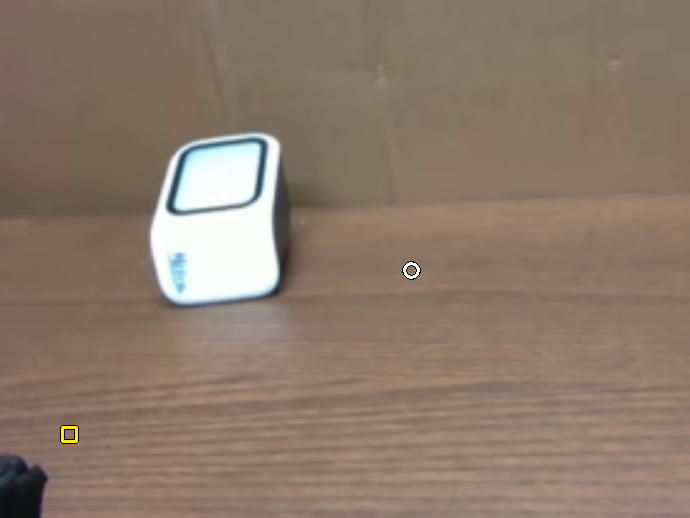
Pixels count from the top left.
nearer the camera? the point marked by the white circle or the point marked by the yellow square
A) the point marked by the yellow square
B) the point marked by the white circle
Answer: A)
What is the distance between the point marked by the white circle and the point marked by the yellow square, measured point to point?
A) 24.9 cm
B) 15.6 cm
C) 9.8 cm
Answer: A)
